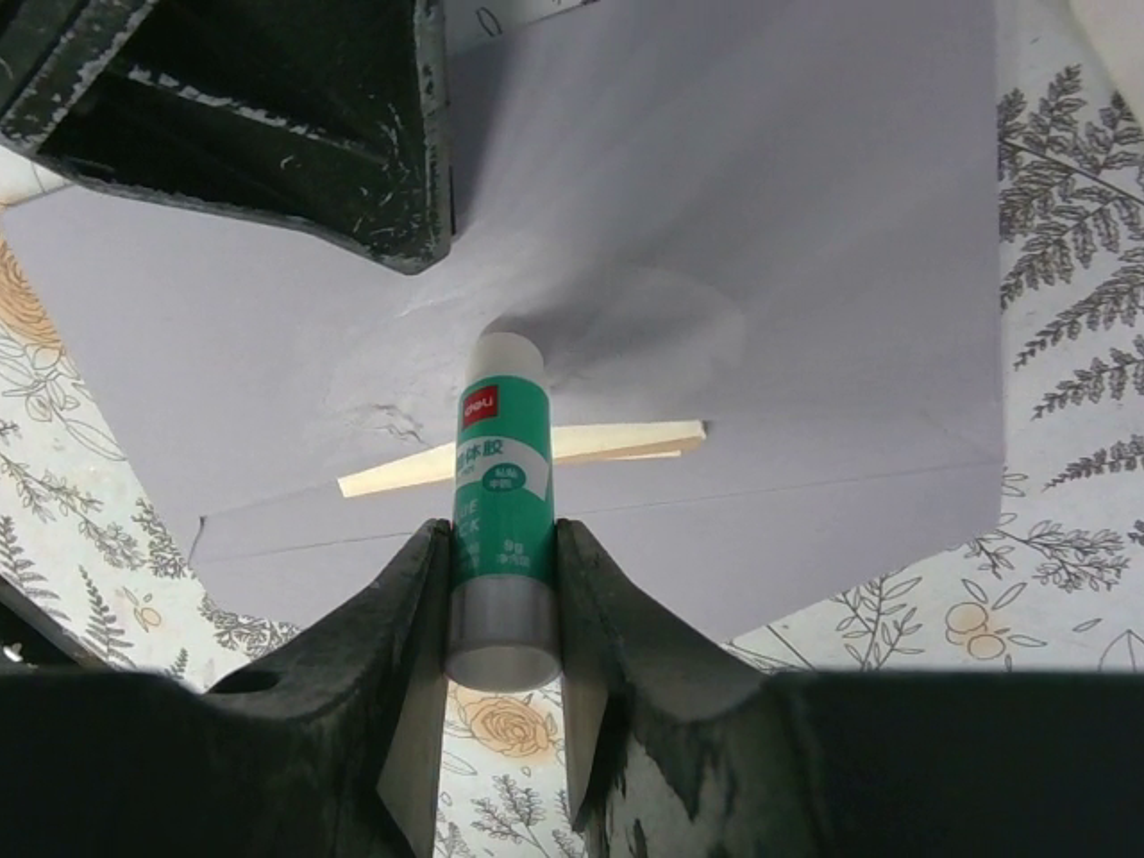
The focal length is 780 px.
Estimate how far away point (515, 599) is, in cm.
12.6
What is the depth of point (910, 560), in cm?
18.2
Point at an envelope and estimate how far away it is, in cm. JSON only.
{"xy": [724, 152], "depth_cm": 14.9}
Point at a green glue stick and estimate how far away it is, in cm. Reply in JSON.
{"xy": [503, 612], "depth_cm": 12.4}
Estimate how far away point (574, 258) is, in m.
0.17
